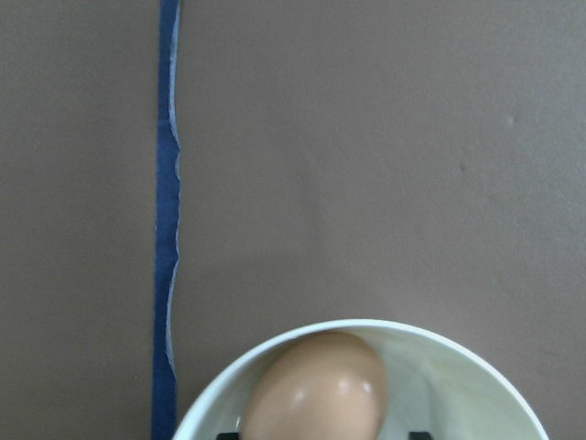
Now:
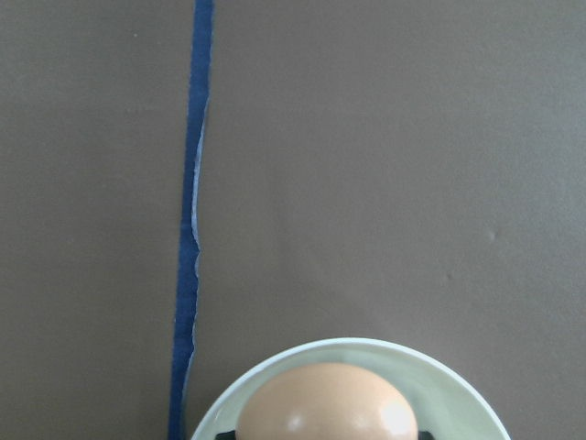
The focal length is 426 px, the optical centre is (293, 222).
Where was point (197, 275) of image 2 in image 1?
[178, 178]
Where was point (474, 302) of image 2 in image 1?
[494, 196]
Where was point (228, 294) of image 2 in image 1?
[214, 197]
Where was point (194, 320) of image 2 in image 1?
[177, 227]
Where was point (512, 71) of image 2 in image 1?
out of view
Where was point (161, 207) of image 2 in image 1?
[135, 102]
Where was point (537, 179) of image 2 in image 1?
[564, 55]
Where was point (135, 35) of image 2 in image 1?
out of view
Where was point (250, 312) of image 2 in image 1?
[239, 216]
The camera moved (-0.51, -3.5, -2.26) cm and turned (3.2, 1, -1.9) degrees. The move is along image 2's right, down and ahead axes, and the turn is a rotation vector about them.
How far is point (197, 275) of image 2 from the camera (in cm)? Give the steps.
Same point in image 1: (178, 178)
Lens distortion: small
With the camera's turn undone = (178, 178) rotated by (-3.2, -1, 1.9) degrees = (172, 198)
Shift in y = 198 − 275 = -77 px
Pixels from centre = 198 − 222 = -24 px
Depth = (focal length × move down − pixels from centre × move ahead) / shift = (426 × (-3.5) − (-24) × (-2.26)) / (-77) = (-1491 − 54.24) / (-77) = -1545.24 / (-77) = 20.1 cm
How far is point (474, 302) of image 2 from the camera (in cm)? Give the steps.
Same point in image 1: (494, 196)
Lens distortion: small
With the camera's turn undone = (494, 196) rotated by (-3.2, -1, 1.9) degrees = (485, 226)
Shift in y = 226 − 302 = -76 px
Pixels from centre = 226 − 222 = 4 px
Depth = (focal length × move down − pixels from centre × move ahead) / shift = (426 × (-3.5) − 4 × (-2.26)) / (-76) = (-1491 − (-9.04)) / (-76) = -1481.96 / (-76) = 19.5 cm
